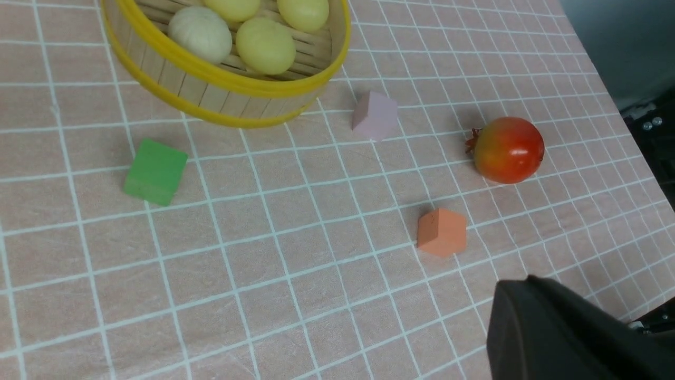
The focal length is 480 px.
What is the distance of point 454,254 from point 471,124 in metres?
0.19

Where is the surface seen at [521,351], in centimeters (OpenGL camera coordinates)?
(3.4, -2.9, -9.0)

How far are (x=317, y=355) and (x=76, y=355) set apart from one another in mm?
183

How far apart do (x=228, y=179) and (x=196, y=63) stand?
0.335 ft

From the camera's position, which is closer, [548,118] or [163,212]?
[163,212]

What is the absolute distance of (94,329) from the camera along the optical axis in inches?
13.23

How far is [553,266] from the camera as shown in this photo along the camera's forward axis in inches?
23.06

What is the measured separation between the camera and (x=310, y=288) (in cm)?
42.4

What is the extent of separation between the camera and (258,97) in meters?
0.40

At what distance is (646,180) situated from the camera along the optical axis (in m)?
0.78

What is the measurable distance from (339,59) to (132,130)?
0.19 m

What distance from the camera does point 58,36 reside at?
387 mm

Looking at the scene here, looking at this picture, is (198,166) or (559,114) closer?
(198,166)

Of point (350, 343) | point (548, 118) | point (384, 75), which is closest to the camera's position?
point (350, 343)

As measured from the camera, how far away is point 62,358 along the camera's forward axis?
320 mm

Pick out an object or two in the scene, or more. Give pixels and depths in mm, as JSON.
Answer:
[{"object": "basket", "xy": [227, 84], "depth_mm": 380}]

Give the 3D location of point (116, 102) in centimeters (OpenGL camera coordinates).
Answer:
(-18.4, 7.7, -39.2)

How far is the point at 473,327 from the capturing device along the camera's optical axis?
48.9 cm
